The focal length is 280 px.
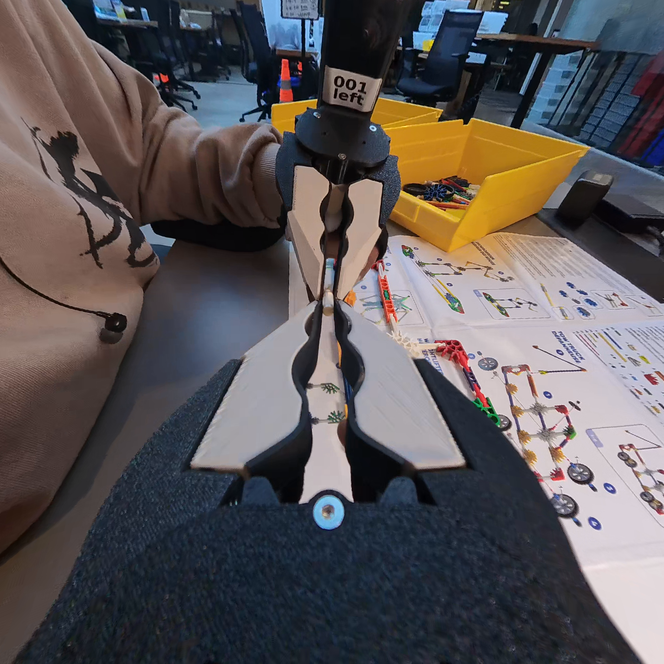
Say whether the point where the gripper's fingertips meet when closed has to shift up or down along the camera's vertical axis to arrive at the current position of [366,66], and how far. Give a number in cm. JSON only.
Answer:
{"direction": "up", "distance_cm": 15.6}

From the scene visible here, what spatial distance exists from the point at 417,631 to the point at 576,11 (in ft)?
22.327

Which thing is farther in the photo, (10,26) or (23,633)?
(10,26)

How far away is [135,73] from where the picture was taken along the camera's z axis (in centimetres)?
29.3

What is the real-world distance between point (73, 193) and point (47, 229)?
0.054 metres

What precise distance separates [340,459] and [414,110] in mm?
712

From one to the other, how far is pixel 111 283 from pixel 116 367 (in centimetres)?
7.1

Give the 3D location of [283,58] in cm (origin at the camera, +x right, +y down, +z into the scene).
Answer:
(-38.2, -217.0, 220.9)

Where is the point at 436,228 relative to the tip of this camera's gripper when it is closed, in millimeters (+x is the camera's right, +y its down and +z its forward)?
(138, -122, 216)

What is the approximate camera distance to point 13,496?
0.141 meters

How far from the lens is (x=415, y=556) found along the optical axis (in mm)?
46

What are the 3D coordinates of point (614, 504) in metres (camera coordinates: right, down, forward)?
(0.184, 0.112, 0.181)

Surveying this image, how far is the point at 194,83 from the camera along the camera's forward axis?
15.777ft

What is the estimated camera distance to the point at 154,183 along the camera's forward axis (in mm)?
314

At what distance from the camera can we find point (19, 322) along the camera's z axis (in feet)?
0.515

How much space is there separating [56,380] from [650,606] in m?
0.353

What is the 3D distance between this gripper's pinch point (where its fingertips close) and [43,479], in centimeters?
18.7

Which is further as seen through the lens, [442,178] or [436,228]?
[442,178]

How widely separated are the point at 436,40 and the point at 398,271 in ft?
13.444

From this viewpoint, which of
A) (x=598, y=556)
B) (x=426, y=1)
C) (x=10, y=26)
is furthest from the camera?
(x=426, y=1)

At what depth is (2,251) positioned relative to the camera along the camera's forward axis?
0.154 metres

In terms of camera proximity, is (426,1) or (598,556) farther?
(426,1)

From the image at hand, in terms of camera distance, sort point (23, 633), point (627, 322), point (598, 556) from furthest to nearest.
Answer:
1. point (627, 322)
2. point (598, 556)
3. point (23, 633)

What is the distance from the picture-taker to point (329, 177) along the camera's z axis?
0.702 ft

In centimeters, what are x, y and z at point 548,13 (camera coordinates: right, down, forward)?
(331.5, -488.4, 427.0)

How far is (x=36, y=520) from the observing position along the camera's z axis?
16.0cm

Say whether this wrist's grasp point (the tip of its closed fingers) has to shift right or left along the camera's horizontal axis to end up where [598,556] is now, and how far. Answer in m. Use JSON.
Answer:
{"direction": "right", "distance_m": 0.155}
